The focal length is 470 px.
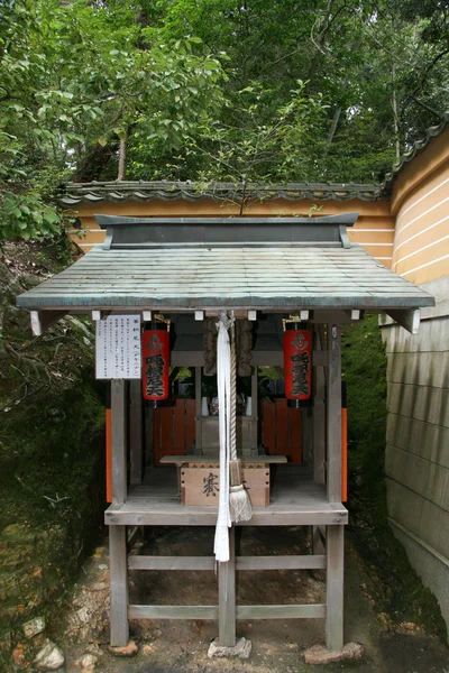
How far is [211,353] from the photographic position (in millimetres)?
4906

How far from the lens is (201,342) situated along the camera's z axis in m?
5.42

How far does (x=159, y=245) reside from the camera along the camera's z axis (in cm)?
525

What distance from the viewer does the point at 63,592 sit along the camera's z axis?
5.13 meters

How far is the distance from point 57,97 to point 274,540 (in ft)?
20.1

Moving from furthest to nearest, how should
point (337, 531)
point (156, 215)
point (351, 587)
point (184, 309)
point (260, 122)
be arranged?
point (260, 122)
point (156, 215)
point (351, 587)
point (337, 531)
point (184, 309)

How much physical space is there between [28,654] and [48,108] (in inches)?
210

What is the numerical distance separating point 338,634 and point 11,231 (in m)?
5.35

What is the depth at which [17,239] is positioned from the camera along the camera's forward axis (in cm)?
911

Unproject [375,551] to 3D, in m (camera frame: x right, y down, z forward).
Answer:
(2.19, 3.12, 6.88)

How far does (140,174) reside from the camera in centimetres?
1287

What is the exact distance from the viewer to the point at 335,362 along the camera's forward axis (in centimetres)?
477

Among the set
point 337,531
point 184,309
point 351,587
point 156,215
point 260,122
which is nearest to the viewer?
point 184,309

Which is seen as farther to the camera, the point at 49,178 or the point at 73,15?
the point at 49,178

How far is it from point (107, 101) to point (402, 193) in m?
4.73

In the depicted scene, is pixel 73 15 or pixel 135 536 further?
pixel 135 536

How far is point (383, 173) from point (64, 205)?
5.78 metres

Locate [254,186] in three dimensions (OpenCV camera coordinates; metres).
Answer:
(0.54, -2.70, 8.52)

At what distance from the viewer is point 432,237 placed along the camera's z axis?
666cm

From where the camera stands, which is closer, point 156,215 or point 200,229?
point 200,229

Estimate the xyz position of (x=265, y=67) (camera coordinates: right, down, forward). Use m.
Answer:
(1.22, -7.97, 14.04)

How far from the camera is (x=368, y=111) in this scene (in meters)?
17.7

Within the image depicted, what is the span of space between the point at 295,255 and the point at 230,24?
11.9 metres
